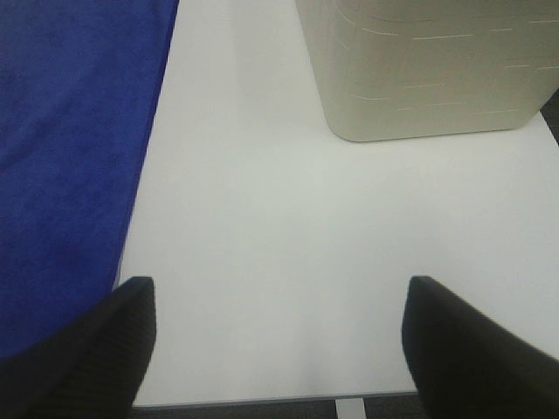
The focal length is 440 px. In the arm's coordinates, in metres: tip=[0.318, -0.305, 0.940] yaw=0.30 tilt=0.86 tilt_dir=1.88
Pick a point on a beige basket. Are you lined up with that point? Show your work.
Beige basket: at (428, 71)
Spot straight below the gripper: (273, 382)
Offset right in the image ~ 0.107 m
Offset up in the image ~ 0.193 m
Image right, in the arm's axes = (cos(yaw), sin(yaw)) = (cos(0.30), sin(0.30)) = (0.955, 0.296)
Image up, in the arm's axes = (-sin(yaw), cos(yaw)) = (-0.296, 0.955)
Move = offset right * image right + offset up * image up = 0.107 * (0.955, 0.296) + 0.193 * (-0.296, 0.955) = (0.045, 0.216) m
Goal = tip + move = (0.318, -0.305) + (0.045, 0.216) = (0.363, -0.089) m
Distance to move = sqrt(0.045**2 + 0.216**2) = 0.221 m
Lined up (within 0.02 m)? 0.221 >= 0.02, so no
